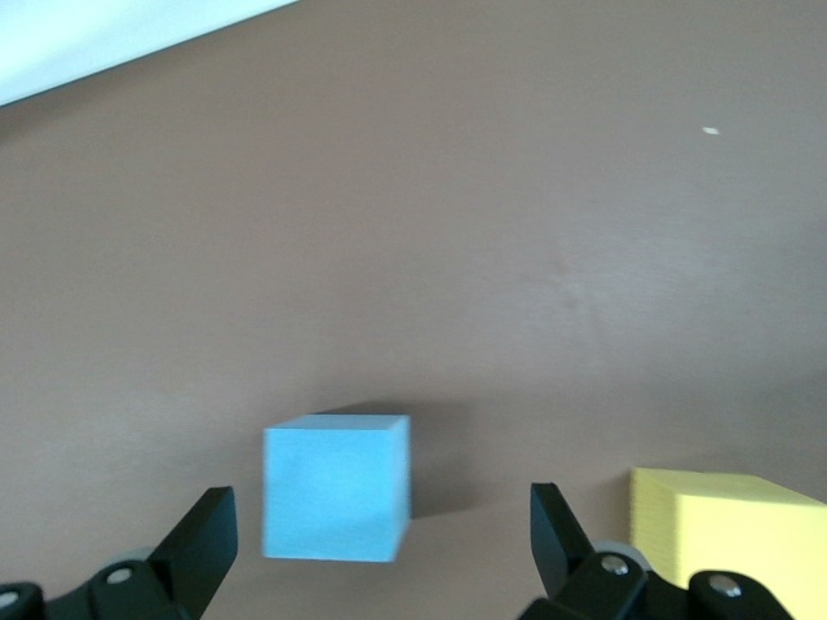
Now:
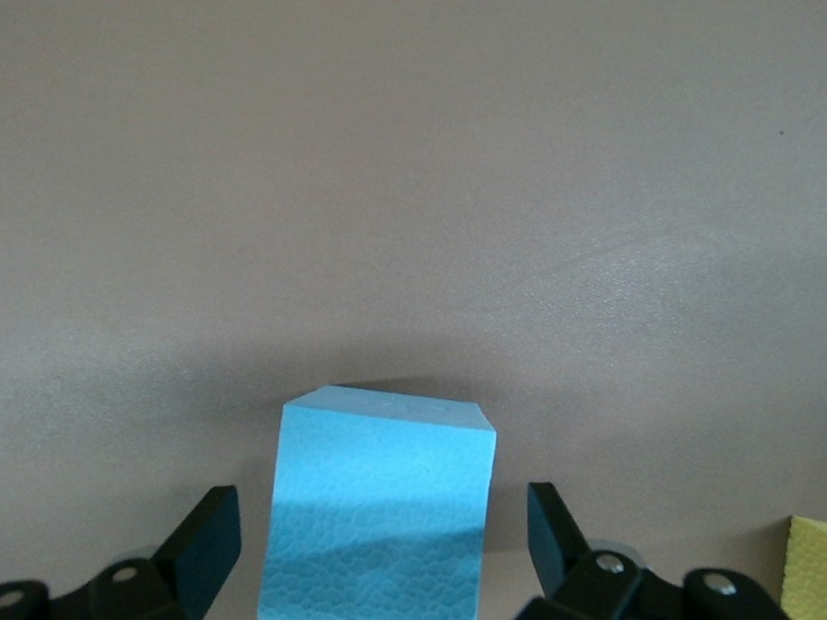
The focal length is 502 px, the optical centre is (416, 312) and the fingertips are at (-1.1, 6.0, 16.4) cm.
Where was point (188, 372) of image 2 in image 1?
[217, 416]
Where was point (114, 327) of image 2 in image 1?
[166, 390]
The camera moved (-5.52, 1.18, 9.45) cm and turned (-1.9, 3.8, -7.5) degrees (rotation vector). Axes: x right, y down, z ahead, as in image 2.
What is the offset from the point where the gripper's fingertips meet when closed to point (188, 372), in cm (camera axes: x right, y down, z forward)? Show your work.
Match in image 1: (217, 416)
Lens distortion: small
Without the rotation = (217, 416) rotated by (1.9, -3.8, 7.5) degrees = (167, 372)
Parallax in x = 167 - 188 = -21 px
Pixels from centre = 167 - 416 = -249 px
Depth = (focal length * move right - pixels from centre * move ahead) / parallax = (502 * (-5.52) - (-249) * 9.45) / (-21) = (-2771.04 - (-2353.05)) / (-21) = -417.99 / (-21) = 19.9 cm
Right of the camera = (x - centre x) * depth / focal length = (188 - 416) * 19.9 / 502 = -9.0 cm
Down from the camera = (y - centre y) * depth / focal length = (372 - 312) * 19.9 / 502 = 2.4 cm
From the fingertips = (right, down, depth) - fingertips = (-9.0, 2.4, 19.9) - (-1.1, 6.0, 16.4) = (-7.9, -3.6, 3.5) cm
Between the fingers? no
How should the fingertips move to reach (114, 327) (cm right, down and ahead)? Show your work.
Match in image 1: (166, 390)
Lens distortion: small, but the parallax is too slight for a reliable depth
Depth: about 20.1 cm
Right of the camera = (x - centre x) * depth / focal length = (114 - 416) * 20.1 / 502 = -12.1 cm
Down from the camera = (y - centre y) * depth / focal length = (327 - 312) * 20.1 / 502 = 0.6 cm
From the fingertips = (right, down, depth) - fingertips = (-12.1, 0.6, 20.1) - (-1.1, 6.0, 16.4) = (-11.0, -5.4, 3.7) cm
Between the fingers? no
